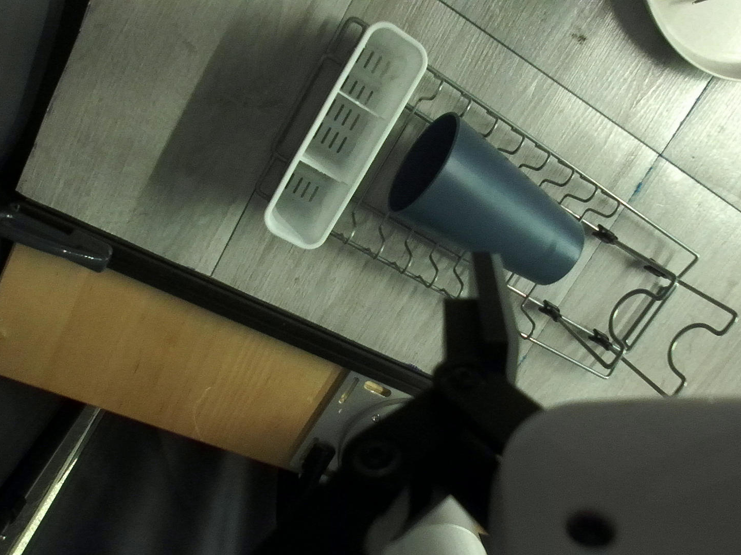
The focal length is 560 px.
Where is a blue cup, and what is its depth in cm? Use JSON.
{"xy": [464, 193], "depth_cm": 38.7}
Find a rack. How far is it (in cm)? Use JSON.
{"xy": [426, 261], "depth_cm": 51.1}
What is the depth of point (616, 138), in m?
0.507
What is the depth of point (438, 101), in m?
0.465
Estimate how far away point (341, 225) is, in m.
0.483
